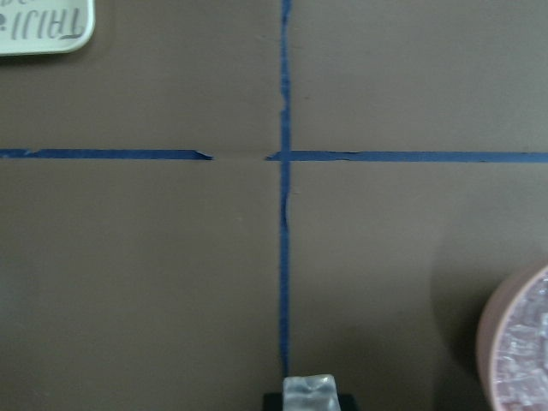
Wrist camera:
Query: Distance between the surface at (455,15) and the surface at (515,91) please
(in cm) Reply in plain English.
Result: The surface at (455,15) and the surface at (515,91) sit about 9.3 cm from each other.
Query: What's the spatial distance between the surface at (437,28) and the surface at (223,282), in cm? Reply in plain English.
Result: The surface at (223,282) lies at a distance from the surface at (437,28) of about 32.7 cm.
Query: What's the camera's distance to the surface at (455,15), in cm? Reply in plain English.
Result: The distance between the lens and the surface at (455,15) is 38.2 cm.
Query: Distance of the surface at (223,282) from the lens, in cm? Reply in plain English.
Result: The depth of the surface at (223,282) is 40.5 cm.
